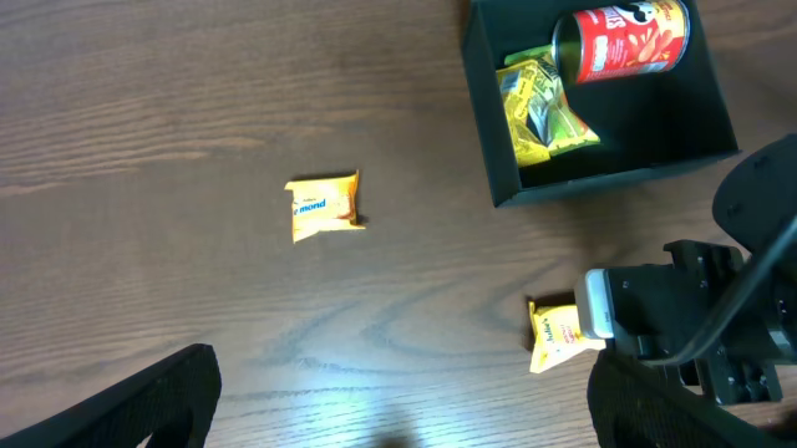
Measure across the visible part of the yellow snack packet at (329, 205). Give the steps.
Actual size ~ 6.1 cm
Endpoints: (292, 211), (354, 202)
Apparent size = sqrt((354 - 292)**2 + (211 - 202)**2) = 63 px
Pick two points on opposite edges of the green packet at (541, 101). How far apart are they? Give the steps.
Actual size ~ 11.4 cm
Endpoints: (524, 51), (559, 154)
Apparent size = sqrt((559 - 524)**2 + (154 - 51)**2) = 109 px
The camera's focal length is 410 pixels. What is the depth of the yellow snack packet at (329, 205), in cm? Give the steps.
Distance = focal length * actual size / apparent size = 410 * 6.1 / 63 = 39.7 cm
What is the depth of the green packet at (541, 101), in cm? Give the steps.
Distance = focal length * actual size / apparent size = 410 * 11.4 / 109 = 42.9 cm
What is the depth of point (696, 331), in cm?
23.0
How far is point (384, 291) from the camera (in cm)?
40.8
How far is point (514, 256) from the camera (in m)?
0.411
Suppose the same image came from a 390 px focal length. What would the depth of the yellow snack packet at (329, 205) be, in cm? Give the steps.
Distance = focal length * actual size / apparent size = 390 * 6.1 / 63 = 37.8 cm
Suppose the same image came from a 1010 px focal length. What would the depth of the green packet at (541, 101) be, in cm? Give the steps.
Distance = focal length * actual size / apparent size = 1010 * 11.4 / 109 = 105.6 cm
